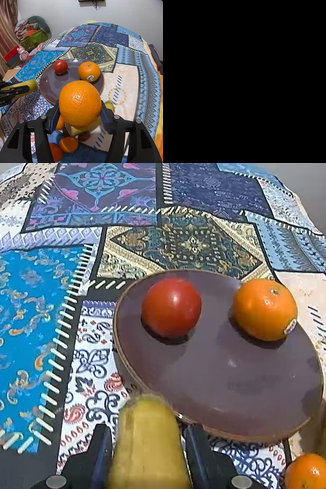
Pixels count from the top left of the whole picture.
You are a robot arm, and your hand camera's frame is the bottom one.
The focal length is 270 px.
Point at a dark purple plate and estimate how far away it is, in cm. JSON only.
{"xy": [237, 383], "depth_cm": 20.8}
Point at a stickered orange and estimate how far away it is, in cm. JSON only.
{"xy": [266, 308], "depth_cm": 21.7}
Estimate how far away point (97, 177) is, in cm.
37.9
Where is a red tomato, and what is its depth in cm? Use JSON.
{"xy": [170, 306], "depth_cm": 20.1}
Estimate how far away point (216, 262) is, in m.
0.31
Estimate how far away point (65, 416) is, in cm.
17.8
